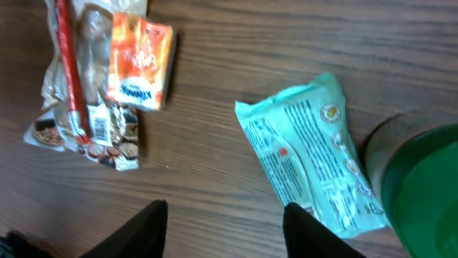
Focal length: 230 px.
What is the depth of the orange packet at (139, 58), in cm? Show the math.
True size ~ 7.6 cm
Opposite edges: (135, 105), (144, 18)
Apparent size = sqrt((144 - 135)**2 + (105 - 18)**2) = 87 px
Distance = focal length * true size / apparent size = 230 * 7.6 / 87 = 20.1 cm
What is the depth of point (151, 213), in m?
0.08
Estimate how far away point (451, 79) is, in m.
0.14
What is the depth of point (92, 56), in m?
0.23
